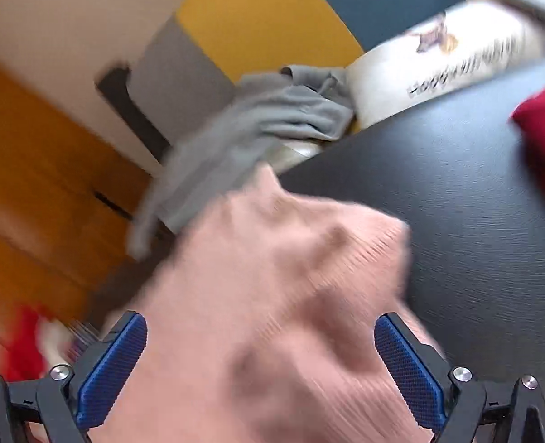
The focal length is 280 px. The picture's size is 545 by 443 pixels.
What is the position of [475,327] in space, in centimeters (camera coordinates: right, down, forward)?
(13.2, 6.7, 13.6)

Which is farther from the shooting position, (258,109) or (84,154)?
(84,154)

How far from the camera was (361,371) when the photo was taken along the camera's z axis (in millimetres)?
153

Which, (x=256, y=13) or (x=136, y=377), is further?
(x=256, y=13)

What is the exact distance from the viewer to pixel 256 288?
9.82 inches

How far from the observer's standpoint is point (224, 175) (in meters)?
0.660

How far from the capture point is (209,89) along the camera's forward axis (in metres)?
0.799

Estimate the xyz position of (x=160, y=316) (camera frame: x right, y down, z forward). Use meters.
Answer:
(-0.154, 0.131, 0.348)

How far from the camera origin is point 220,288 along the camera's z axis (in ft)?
0.960

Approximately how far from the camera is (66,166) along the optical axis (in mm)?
1066

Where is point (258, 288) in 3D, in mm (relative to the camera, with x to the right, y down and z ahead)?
(-12, 60, 247)

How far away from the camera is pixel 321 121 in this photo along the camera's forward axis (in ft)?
1.964

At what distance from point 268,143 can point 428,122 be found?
0.421 meters

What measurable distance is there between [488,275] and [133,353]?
0.684 ft

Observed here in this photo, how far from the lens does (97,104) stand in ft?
3.666

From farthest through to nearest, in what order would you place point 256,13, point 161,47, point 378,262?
point 161,47 > point 256,13 > point 378,262

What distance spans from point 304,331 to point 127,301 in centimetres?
46.3

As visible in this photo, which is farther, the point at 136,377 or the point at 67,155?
the point at 67,155

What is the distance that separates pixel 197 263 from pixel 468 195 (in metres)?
0.313

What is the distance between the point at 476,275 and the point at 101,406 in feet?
0.706

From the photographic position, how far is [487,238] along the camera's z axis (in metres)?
0.158

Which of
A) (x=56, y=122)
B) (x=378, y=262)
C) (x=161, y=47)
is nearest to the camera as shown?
(x=378, y=262)

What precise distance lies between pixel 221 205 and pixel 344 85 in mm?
460
